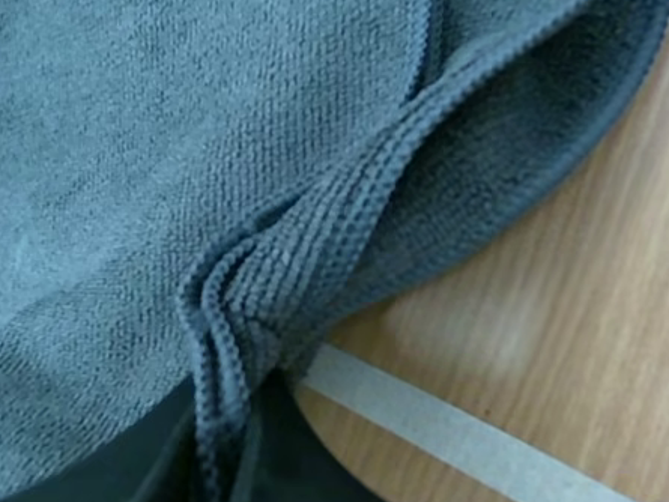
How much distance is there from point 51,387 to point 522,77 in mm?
137

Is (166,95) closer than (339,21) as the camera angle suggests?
No

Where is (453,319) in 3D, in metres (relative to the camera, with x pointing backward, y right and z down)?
(-0.134, 0.027, 0.015)

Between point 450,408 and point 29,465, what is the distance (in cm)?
10.7

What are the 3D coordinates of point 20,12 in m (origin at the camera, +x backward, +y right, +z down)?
(-0.182, -0.102, -0.078)

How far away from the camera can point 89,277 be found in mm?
151

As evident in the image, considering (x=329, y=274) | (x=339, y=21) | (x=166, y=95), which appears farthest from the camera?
(x=166, y=95)

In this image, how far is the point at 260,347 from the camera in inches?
4.35

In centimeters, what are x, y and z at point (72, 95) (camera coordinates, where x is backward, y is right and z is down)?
(-17.3, -8.0, -4.8)

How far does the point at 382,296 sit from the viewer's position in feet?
0.442

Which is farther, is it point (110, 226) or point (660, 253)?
point (110, 226)

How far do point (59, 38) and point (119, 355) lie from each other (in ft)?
0.339

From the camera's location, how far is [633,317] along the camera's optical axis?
11.8cm

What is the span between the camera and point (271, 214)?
0.429ft

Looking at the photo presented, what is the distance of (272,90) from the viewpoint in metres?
0.138

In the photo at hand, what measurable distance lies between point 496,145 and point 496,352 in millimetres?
45

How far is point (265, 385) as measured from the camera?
109 millimetres

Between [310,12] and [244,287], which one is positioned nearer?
[244,287]

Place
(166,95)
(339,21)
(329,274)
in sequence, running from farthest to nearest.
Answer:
(166,95) → (339,21) → (329,274)

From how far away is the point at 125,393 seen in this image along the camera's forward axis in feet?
0.467

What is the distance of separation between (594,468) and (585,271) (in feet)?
0.129

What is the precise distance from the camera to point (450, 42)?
0.129 meters

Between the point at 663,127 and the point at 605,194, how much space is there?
0.017 meters
